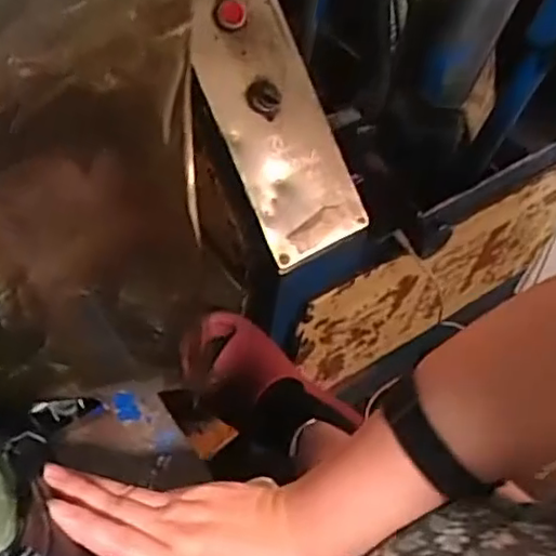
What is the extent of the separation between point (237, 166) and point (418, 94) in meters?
0.297

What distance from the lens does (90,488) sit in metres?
0.416

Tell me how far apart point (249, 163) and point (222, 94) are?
0.255ft

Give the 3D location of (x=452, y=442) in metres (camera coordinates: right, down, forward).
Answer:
(0.092, 0.087, 0.372)

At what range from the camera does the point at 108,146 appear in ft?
1.293

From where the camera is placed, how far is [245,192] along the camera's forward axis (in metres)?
0.729

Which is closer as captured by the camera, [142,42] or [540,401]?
[142,42]

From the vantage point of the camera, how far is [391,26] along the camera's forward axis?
0.973 metres

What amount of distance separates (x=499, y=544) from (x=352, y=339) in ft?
2.118

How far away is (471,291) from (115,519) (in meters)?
0.909

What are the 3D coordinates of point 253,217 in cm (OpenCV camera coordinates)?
(-2.7, -6.5, 73.7)

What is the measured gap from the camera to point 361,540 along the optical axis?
38.7 cm

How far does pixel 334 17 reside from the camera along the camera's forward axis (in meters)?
0.983

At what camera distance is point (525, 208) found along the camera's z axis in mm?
1039

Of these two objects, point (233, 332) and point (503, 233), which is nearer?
point (233, 332)

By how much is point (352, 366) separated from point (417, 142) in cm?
35.5

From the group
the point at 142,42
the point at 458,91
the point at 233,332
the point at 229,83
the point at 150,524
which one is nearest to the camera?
the point at 142,42

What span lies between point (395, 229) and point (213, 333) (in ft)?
0.805

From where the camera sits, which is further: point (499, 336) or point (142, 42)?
point (499, 336)

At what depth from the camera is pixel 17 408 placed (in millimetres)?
648

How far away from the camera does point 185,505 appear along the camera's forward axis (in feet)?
1.374

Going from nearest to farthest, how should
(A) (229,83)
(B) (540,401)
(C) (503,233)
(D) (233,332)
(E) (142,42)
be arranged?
(E) (142,42)
(B) (540,401)
(A) (229,83)
(D) (233,332)
(C) (503,233)

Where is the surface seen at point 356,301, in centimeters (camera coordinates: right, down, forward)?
(10.0, 3.0, 89.9)
